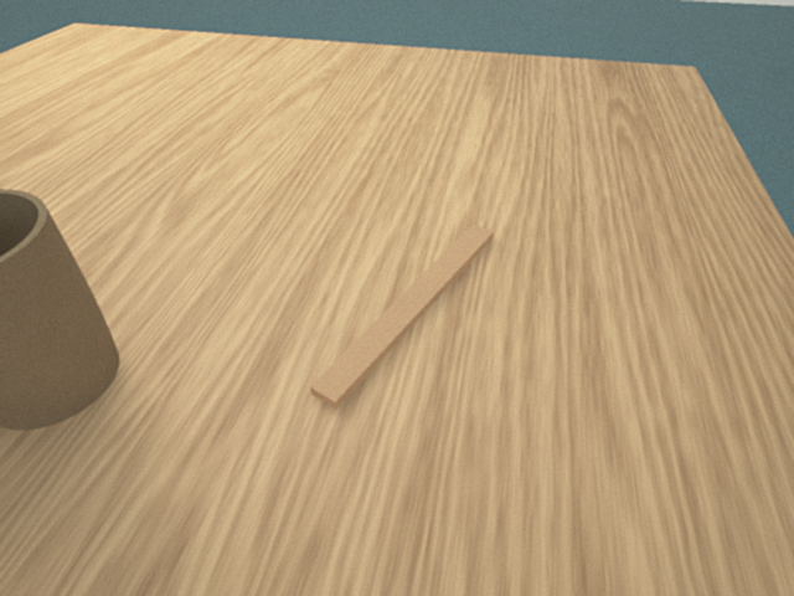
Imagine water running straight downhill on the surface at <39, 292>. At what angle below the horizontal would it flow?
roughly 90°

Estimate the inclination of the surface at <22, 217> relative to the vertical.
roughly 0°

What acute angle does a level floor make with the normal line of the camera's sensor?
roughly 43°

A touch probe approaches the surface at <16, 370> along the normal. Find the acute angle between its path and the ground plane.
roughly 2°

